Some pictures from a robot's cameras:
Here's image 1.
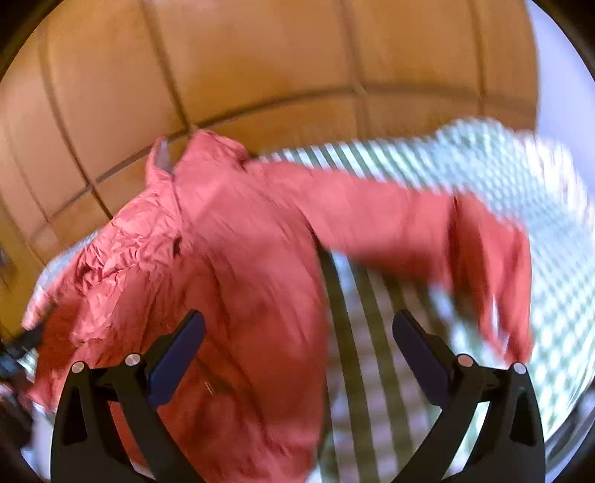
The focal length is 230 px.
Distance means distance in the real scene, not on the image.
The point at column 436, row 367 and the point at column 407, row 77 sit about 0.578 m from each other.
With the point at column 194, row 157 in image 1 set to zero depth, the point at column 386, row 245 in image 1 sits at -0.144 m.
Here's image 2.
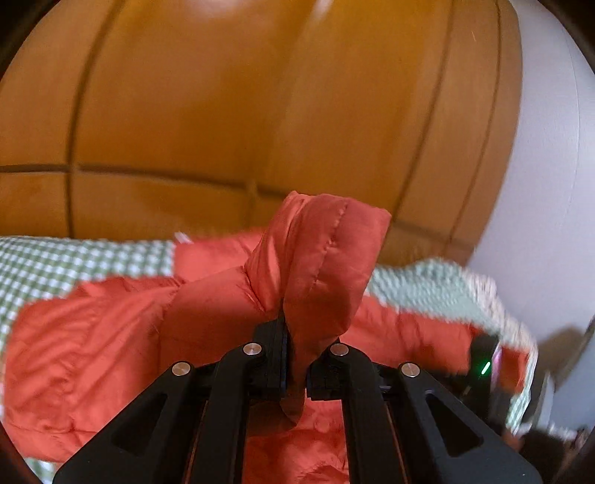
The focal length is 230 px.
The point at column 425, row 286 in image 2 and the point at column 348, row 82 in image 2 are 0.634 m apart.
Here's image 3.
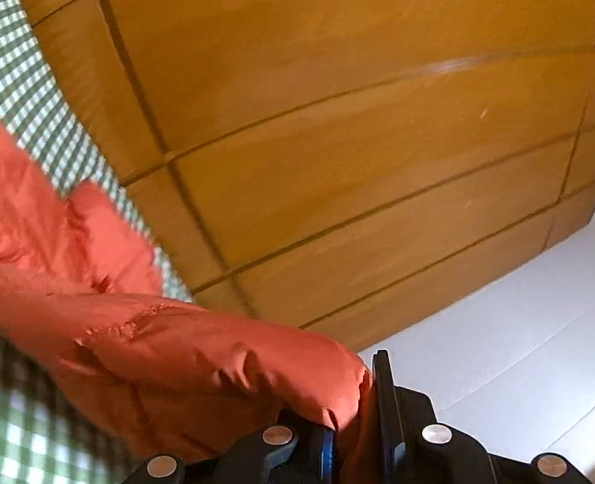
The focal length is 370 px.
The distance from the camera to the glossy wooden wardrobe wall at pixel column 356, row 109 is 0.869 m.
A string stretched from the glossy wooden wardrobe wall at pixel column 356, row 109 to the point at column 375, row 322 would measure 0.963 m.
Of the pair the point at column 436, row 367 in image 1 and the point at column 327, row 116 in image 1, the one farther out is the point at column 327, row 116 in image 1.
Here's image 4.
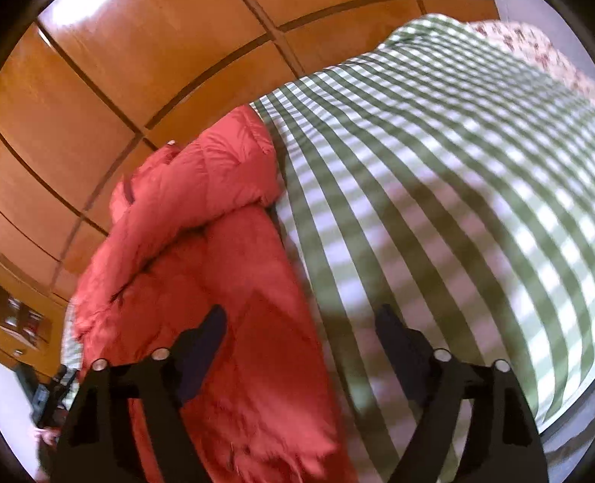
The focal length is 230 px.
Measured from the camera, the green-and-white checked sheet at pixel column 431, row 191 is 0.140 m away.
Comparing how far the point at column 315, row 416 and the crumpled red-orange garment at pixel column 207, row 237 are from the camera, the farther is the crumpled red-orange garment at pixel column 207, row 237.
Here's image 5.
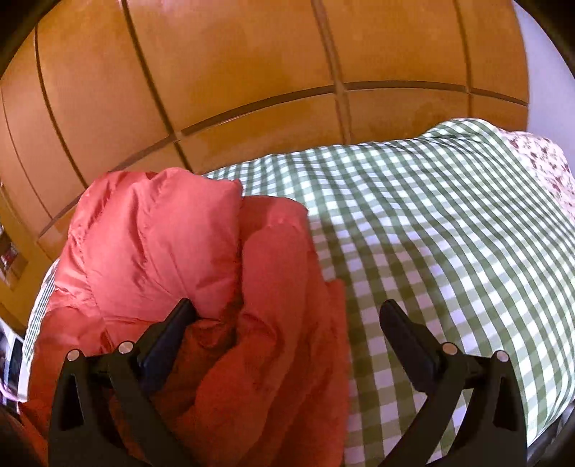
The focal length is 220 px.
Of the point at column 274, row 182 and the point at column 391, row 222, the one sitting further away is the point at column 274, row 182.
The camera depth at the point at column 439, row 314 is 0.168 m.
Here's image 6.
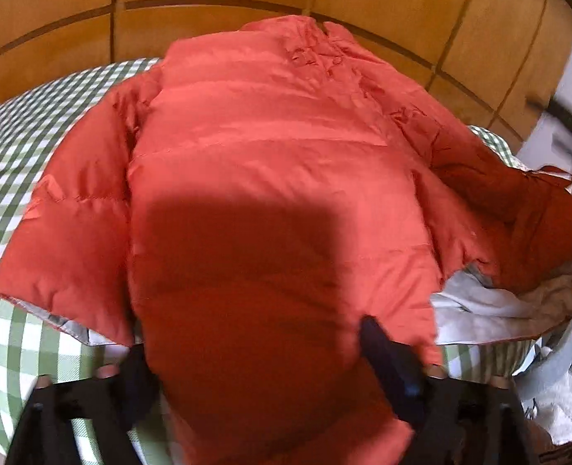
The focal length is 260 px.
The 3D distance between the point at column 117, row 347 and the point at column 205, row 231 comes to 0.072 m.
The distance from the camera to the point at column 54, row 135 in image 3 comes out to 0.535 m.
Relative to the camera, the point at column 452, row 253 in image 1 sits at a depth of 0.195 m.
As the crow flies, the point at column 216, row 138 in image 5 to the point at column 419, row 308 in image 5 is 0.539 m.
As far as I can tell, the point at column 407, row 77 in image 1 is 0.368 m from the camera.
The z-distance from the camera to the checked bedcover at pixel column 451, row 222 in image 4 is 0.122 m.
